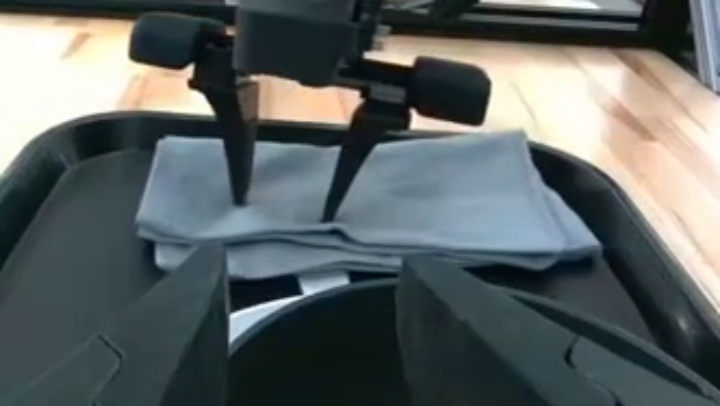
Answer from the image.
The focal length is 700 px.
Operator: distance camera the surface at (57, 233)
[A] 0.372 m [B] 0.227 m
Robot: [A]
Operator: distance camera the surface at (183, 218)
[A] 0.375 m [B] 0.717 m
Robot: [A]
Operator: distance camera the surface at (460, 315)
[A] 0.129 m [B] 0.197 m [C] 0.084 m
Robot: [C]
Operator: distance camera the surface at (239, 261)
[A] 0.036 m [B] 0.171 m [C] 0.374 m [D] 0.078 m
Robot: [C]
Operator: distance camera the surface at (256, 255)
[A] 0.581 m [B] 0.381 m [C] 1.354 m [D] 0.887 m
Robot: [B]
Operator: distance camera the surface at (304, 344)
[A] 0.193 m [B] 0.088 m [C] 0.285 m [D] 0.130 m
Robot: [C]
